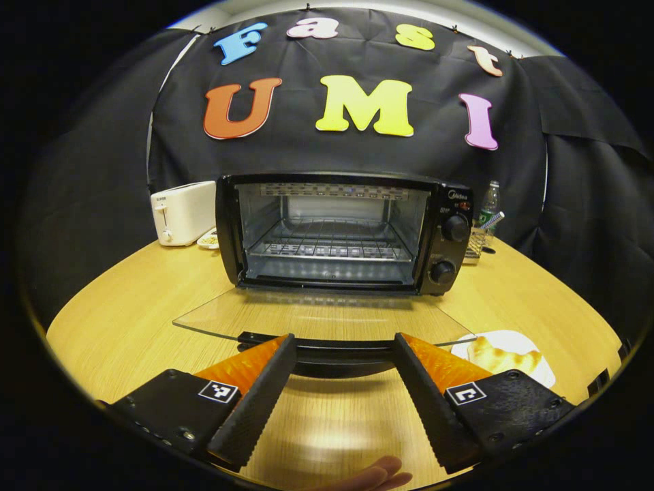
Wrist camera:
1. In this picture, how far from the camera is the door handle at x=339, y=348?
Close to 5.4 inches.
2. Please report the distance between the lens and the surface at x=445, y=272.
The surface at x=445, y=272 sits about 9.6 inches away.
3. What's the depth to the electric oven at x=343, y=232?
Approximately 17.0 inches.
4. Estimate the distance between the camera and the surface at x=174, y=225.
It's 16.6 inches away.
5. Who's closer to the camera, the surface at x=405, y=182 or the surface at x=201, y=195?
The surface at x=405, y=182 is the nearer one.
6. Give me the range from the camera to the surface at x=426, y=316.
9.9 inches from the camera.
